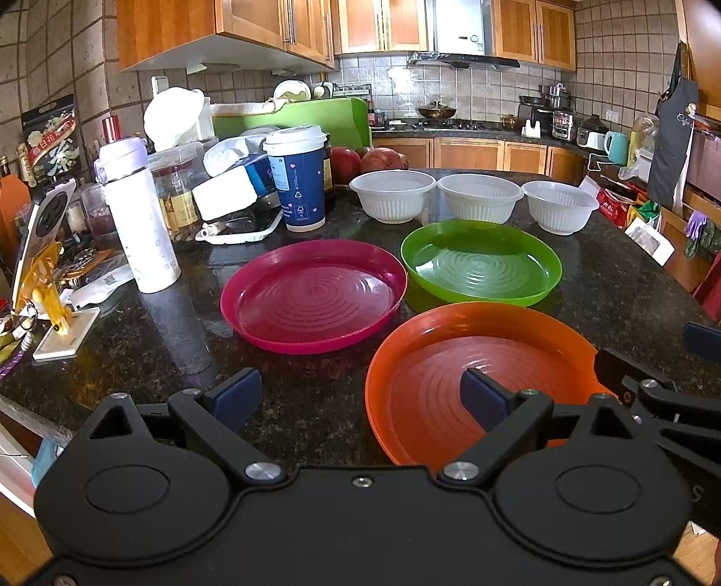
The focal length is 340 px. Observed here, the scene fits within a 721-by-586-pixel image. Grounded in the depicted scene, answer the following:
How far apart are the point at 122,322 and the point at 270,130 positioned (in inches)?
19.84

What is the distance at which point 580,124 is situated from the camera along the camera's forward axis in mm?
2093

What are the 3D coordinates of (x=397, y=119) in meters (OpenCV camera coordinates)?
(0.317, -1.662, 2.901)

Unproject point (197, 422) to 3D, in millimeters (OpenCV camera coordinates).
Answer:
(-44, 33, 75)

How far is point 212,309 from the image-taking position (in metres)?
0.346

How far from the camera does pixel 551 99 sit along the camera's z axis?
2482 mm

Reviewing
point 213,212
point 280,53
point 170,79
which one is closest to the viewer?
point 213,212

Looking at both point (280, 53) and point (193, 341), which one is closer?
point (193, 341)

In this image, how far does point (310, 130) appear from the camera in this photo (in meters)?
0.424

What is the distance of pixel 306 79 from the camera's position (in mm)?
2621

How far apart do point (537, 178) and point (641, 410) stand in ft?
2.617

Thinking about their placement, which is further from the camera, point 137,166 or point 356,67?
point 356,67

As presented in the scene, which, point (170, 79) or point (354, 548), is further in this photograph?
point (170, 79)

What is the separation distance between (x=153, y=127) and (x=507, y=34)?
304.2 cm

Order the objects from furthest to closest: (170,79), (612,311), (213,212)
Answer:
(170,79), (213,212), (612,311)

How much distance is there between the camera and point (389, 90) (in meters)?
2.808

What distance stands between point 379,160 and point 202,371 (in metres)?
0.486

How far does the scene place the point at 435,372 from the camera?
255mm

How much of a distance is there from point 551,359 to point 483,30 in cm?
312.6

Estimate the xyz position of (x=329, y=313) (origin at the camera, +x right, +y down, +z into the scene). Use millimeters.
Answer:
(-35, 19, 329)

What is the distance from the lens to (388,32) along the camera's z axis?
2218 millimetres

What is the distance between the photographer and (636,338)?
0.857ft

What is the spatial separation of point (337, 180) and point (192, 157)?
0.954 ft
